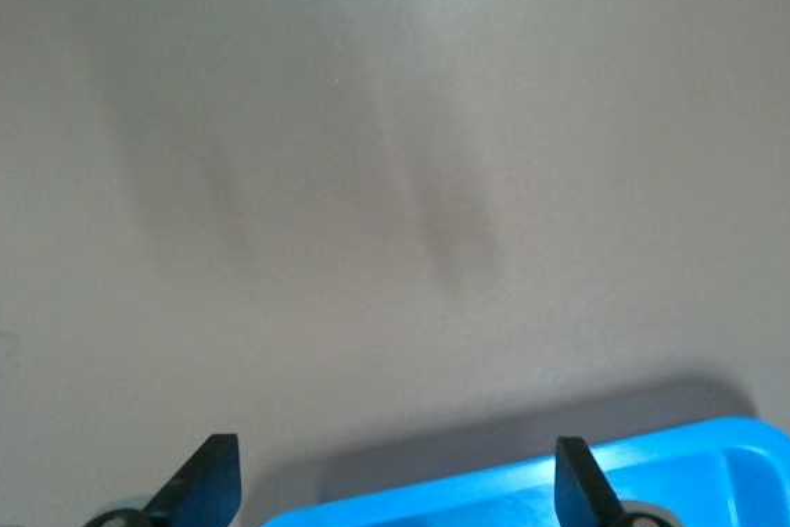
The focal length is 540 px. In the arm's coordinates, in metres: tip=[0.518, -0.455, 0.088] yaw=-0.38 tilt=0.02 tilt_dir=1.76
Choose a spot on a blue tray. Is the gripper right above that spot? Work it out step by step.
Blue tray: pixel (733, 477)
Where the gripper would land: (412, 375)
Gap right in the image ≈ 0.156 m
Gap up in the image ≈ -0.052 m
Image right, in the arm's axes = (cos(yaw), sin(yaw)) = (cos(-0.38), sin(-0.38)) = (0.929, -0.371)
Image up, in the arm's axes = (-sin(yaw), cos(yaw)) = (0.371, 0.929)
Move = gap right * image right + gap up * image up = 0.156 * (0.929, -0.371) + (-0.052) * (0.371, 0.929) = (0.126, -0.106) m
New position = tip + move = (0.518, -0.455) + (0.126, -0.106) = (0.644, -0.561) m
Distance to move = sqrt(0.126^2 + (-0.106)^2) = 0.165 m
Lined up (within 0.02 m)? 0.165 >= 0.02, so no
